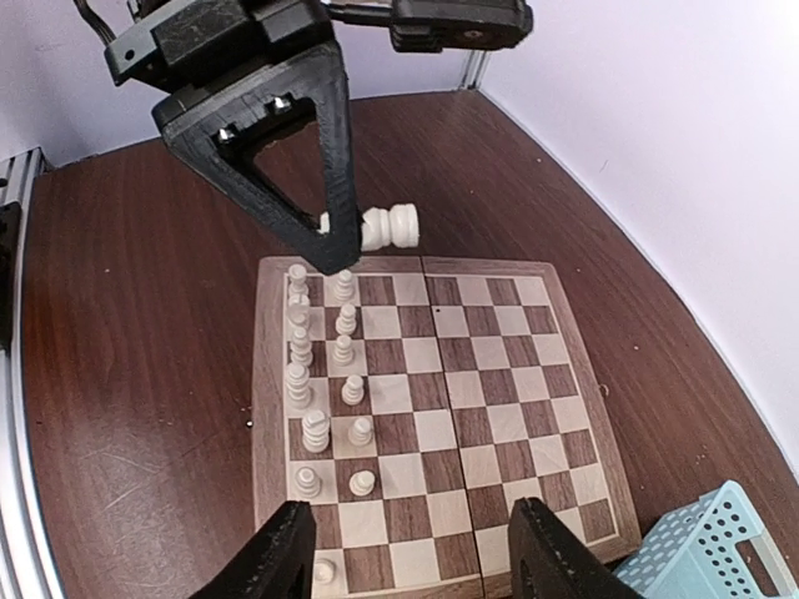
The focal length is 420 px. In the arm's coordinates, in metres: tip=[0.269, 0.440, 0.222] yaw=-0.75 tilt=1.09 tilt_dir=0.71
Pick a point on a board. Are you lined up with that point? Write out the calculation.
Board: pixel (483, 406)
Going straight down, the gripper lands at: (353, 555)
Offset right in the image ~ 0.094 m
Offset up in the image ~ 0.112 m
Image right, in the arm's axes = (cos(yaw), sin(yaw)) = (cos(-0.75), sin(-0.75)) = (0.732, -0.682)
Image up, in the arm's axes = (-sin(yaw), cos(yaw)) = (0.682, 0.732)
Move = offset right * image right + offset up * image up = 0.094 * (0.732, -0.682) + 0.112 * (0.682, 0.732) = (0.145, 0.018) m
Target = tip + move = (0.269, 0.440) + (0.145, 0.018) = (0.414, 0.458) m
Distance to move = sqrt(0.145**2 + 0.018**2) = 0.146 m
Lined up (within 0.02 m)? 0.146 >= 0.02, so no
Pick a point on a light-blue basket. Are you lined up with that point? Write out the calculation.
Light-blue basket: pixel (689, 558)
Going straight down, the gripper lands at: (353, 555)
Offset right in the image ~ 0.307 m
Offset up in the image ~ -0.036 m
Image right, in the arm's axes = (cos(yaw), sin(yaw)) = (cos(-0.75), sin(-0.75)) = (0.732, -0.682)
Image up, in the arm's axes = (-sin(yaw), cos(yaw)) = (0.682, 0.732)
Move = offset right * image right + offset up * image up = 0.307 * (0.732, -0.682) + (-0.036) * (0.682, 0.732) = (0.200, -0.236) m
Target = tip + move = (0.269, 0.440) + (0.200, -0.236) = (0.469, 0.204) m
Distance to move = sqrt(0.200**2 + (-0.236)**2) = 0.309 m
Lined up (within 0.02 m)? 0.309 >= 0.02, so no
